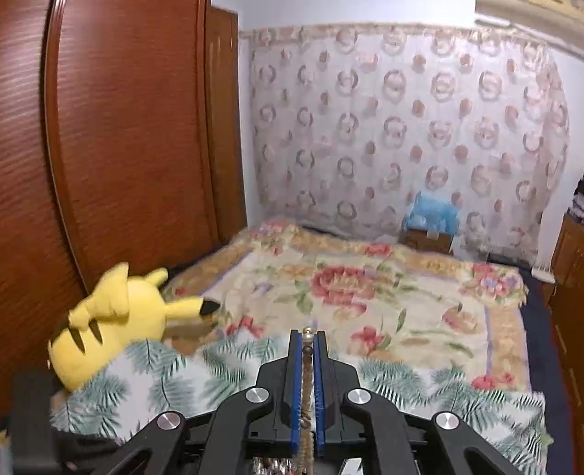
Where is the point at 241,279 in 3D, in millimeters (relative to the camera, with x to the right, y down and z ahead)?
(-197, 163, 1087)

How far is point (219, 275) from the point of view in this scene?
3.538 feet

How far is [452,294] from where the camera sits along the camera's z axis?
0.960 m

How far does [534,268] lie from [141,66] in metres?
2.493

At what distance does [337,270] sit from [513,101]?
158.1cm

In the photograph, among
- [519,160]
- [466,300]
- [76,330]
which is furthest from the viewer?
[519,160]

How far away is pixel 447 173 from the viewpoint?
1.653m

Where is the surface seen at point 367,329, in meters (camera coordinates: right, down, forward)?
(0.239, 0.287, 0.833)

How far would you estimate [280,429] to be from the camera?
0.213ft

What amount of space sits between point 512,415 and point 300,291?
32.29 inches

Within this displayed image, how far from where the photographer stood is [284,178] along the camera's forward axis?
2.235 metres

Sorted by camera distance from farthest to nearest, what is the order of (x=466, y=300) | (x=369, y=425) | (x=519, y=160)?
(x=519, y=160), (x=466, y=300), (x=369, y=425)

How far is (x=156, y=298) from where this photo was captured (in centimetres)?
72.0

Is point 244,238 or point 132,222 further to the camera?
point 244,238

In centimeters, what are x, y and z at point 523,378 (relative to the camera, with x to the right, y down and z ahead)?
(68.2, 39.2, 54.4)

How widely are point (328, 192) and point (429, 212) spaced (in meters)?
0.764

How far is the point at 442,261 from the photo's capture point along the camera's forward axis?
45.62 inches

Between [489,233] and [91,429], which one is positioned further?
[489,233]

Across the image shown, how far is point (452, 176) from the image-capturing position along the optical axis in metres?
1.639

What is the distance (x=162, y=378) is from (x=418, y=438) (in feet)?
1.354

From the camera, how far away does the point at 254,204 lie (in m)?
2.485

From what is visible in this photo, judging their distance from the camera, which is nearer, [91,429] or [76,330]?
[91,429]

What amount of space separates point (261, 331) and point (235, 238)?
0.693m
